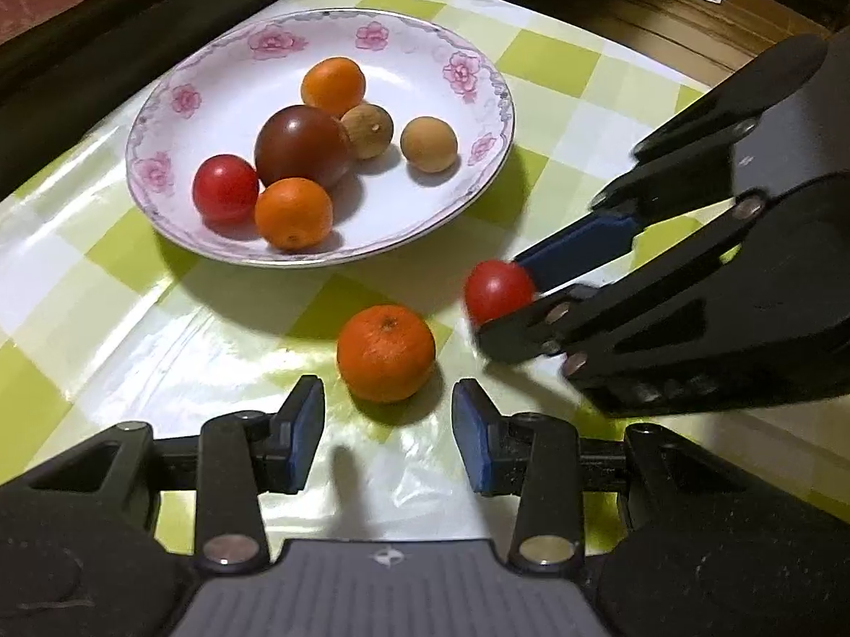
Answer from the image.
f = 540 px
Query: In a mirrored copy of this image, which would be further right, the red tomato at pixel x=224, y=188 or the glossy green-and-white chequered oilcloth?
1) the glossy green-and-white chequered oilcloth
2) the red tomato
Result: 1
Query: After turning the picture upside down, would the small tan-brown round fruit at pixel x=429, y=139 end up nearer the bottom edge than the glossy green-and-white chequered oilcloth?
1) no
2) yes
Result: 2
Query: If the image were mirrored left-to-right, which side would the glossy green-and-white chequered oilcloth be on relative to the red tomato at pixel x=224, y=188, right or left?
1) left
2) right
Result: 2
